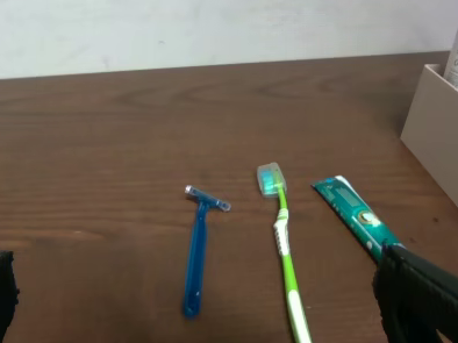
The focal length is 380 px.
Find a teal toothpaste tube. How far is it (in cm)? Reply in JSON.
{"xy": [372, 233], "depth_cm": 29.7}
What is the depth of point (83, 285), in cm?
28.3
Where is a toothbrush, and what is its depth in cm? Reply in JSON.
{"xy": [271, 180], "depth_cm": 35.8}
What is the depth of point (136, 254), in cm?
30.7
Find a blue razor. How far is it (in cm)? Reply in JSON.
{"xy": [209, 202], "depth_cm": 34.8}
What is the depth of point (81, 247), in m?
0.32
